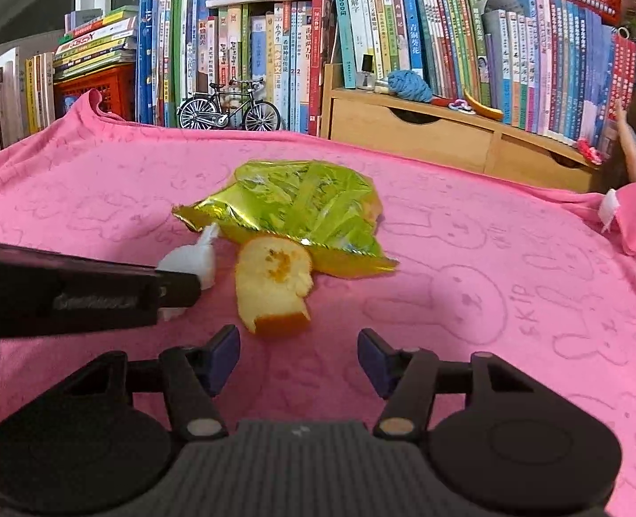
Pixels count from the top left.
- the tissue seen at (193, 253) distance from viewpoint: 19 cm.
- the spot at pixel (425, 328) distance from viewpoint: 19 cm.
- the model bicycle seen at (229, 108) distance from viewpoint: 50 cm.
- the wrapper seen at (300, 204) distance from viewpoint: 22 cm.
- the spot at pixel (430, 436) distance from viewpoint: 5 cm.
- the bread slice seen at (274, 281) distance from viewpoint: 18 cm.
